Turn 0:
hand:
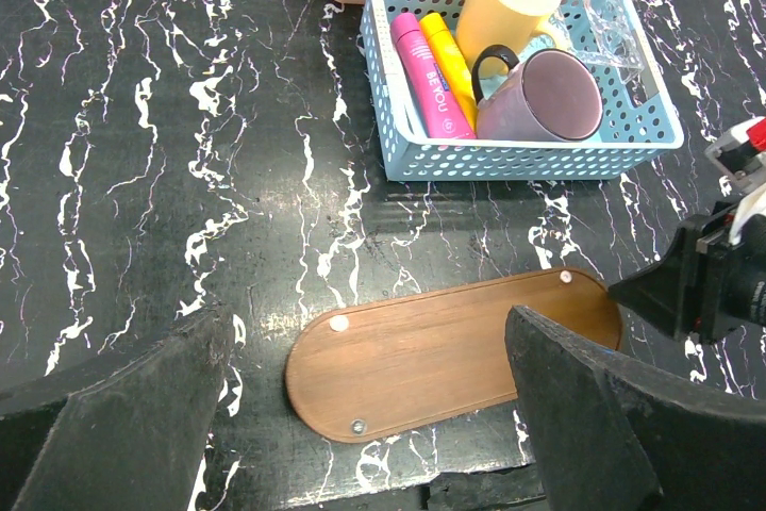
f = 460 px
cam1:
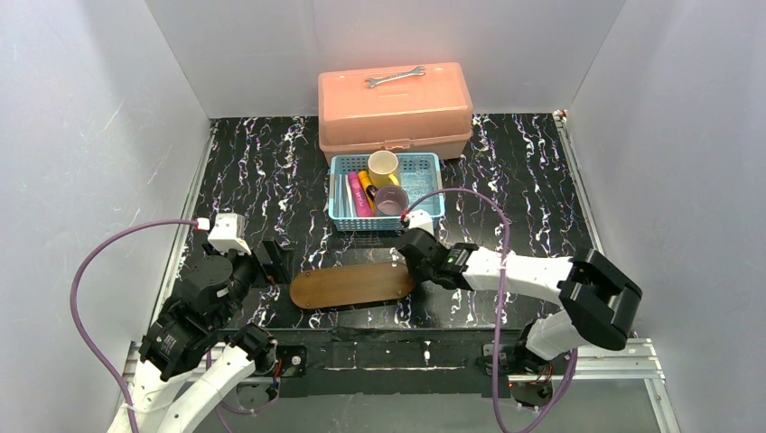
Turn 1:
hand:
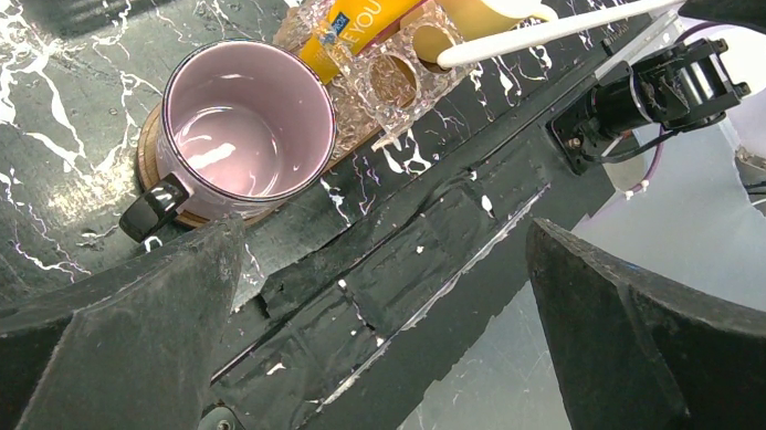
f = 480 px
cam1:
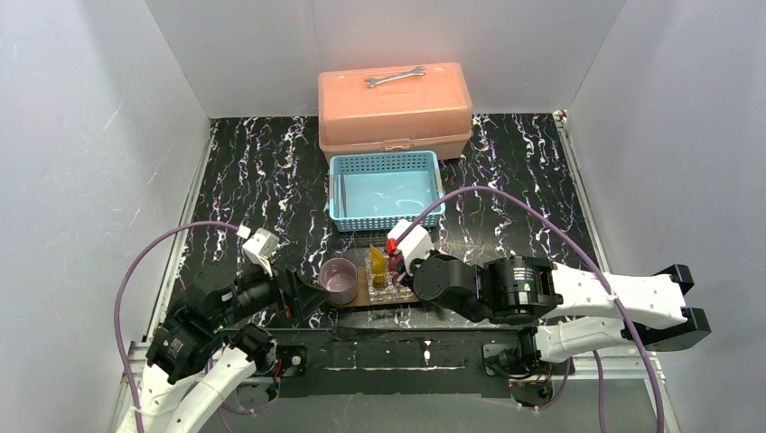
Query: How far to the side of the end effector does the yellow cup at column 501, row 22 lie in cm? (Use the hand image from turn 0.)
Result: Right by 12.0 cm
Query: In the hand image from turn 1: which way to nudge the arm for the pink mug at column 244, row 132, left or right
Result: Left
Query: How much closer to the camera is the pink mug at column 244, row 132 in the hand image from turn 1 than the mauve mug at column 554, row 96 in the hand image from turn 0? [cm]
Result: 9.1 cm
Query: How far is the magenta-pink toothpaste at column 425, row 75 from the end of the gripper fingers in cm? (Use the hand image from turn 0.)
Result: 37.3 cm
